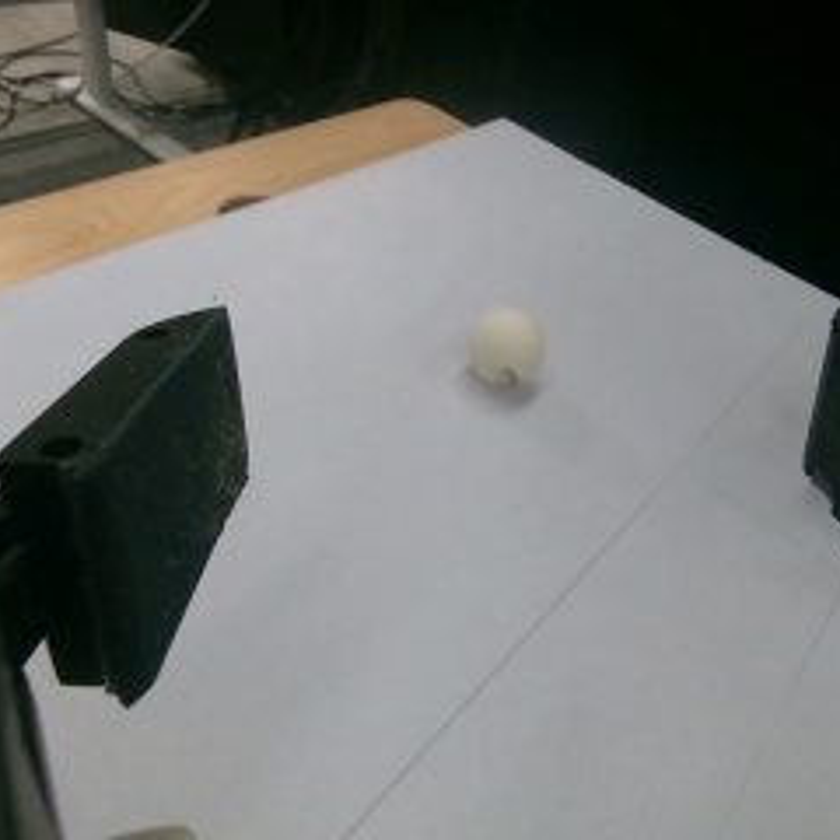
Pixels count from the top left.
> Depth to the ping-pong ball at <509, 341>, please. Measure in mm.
371 millimeters
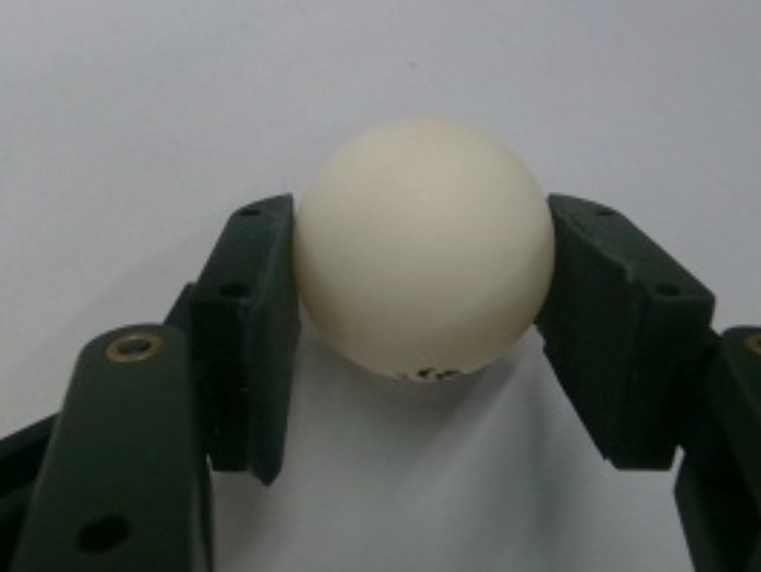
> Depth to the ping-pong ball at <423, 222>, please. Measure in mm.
73 millimeters
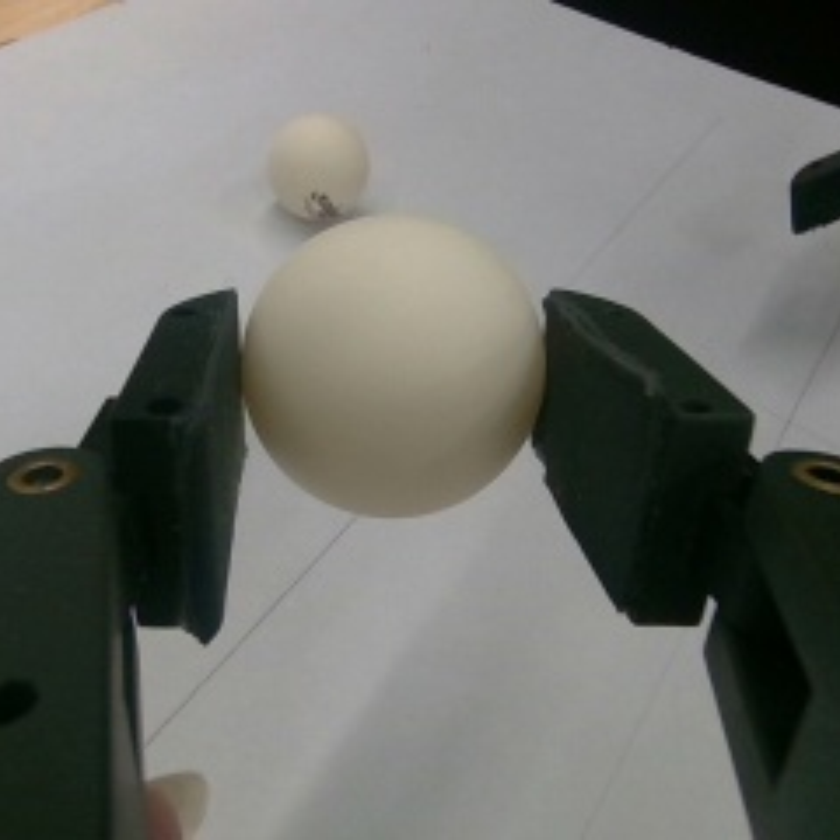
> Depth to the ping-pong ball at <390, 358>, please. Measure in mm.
95 millimeters
